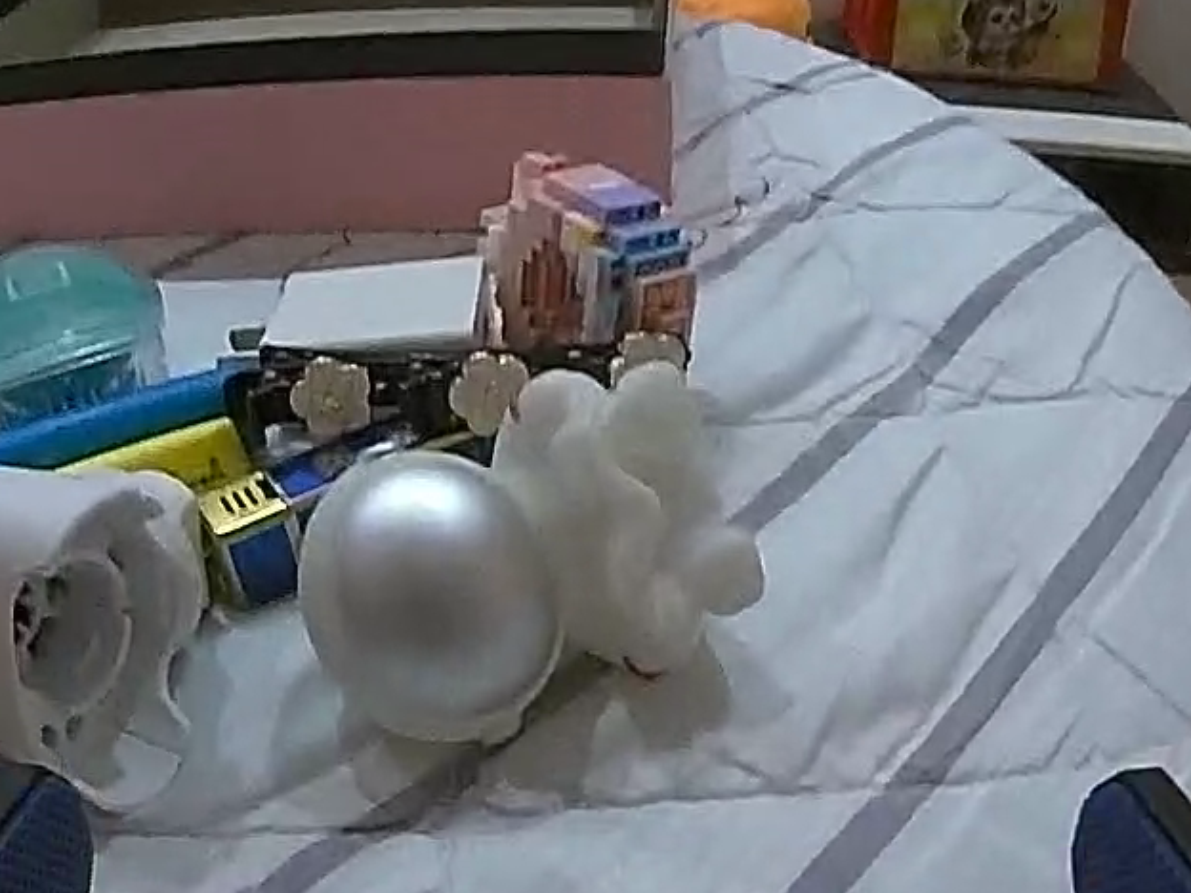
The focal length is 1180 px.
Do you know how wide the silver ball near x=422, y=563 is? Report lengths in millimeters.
39
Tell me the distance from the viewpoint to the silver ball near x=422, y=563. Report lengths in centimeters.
17.3
